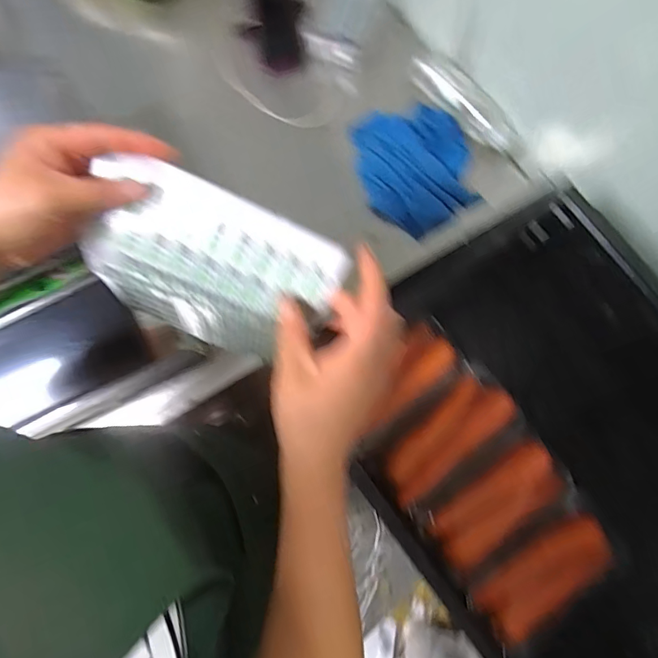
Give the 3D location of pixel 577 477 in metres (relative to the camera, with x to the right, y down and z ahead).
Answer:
(0.414, 0.247, 0.743)

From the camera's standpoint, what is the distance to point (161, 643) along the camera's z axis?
22.2 centimetres

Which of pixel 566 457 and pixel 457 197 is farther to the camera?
pixel 566 457

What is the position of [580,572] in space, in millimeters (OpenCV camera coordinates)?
(328, 317, 582)

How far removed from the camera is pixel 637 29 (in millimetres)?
573

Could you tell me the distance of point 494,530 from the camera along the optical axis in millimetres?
584

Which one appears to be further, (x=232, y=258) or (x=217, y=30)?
(x=217, y=30)

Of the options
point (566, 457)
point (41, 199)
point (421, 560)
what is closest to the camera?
point (41, 199)

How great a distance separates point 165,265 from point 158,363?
0.277 meters

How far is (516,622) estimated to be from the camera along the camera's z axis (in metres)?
0.572

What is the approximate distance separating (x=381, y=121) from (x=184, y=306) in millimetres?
471

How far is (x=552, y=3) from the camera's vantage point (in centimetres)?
59.5

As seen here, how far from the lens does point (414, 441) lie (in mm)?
620

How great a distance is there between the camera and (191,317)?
42.3 cm

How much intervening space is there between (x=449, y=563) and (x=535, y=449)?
0.194 metres

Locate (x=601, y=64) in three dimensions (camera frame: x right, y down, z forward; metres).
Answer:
(0.377, -0.367, 0.618)

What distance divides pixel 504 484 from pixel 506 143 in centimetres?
51.0

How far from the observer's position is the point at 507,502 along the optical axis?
591 mm

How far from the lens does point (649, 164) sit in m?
0.660

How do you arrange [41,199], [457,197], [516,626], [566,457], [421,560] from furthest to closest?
1. [566,457]
2. [457,197]
3. [516,626]
4. [421,560]
5. [41,199]

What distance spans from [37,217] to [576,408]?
2.587 ft

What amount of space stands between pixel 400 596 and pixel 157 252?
1300 mm
